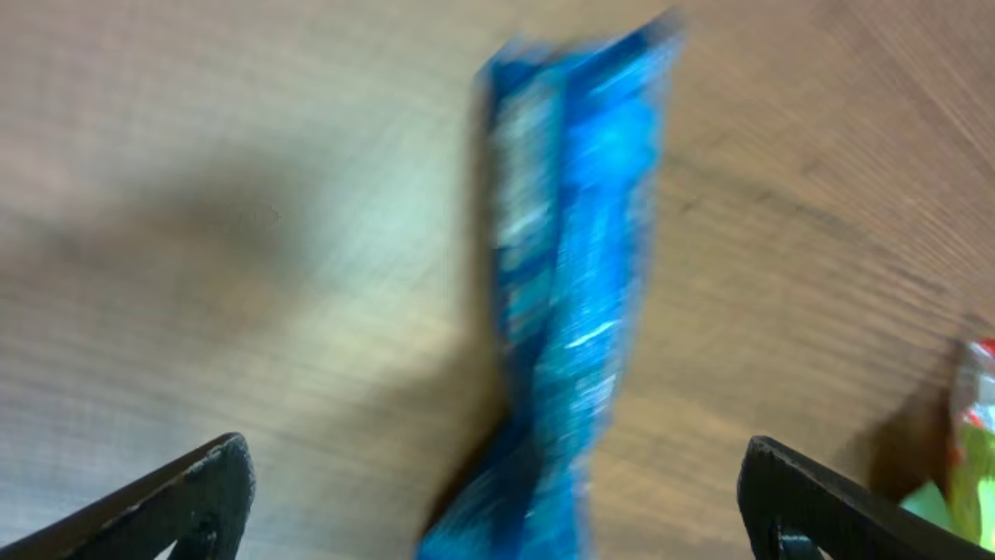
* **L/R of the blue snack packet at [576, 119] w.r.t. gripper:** right
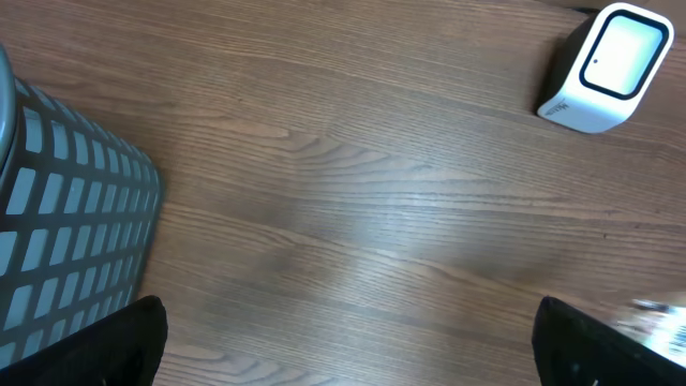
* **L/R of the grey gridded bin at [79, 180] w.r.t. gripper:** left
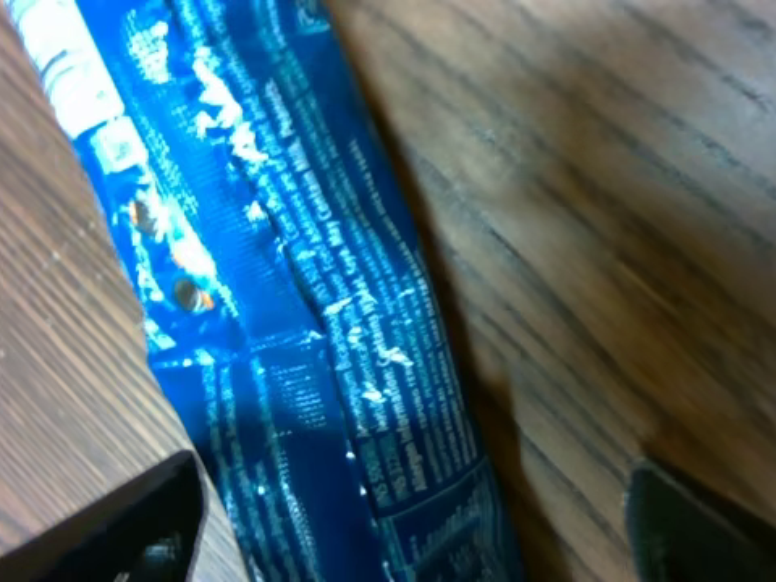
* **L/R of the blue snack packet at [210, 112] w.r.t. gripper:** left
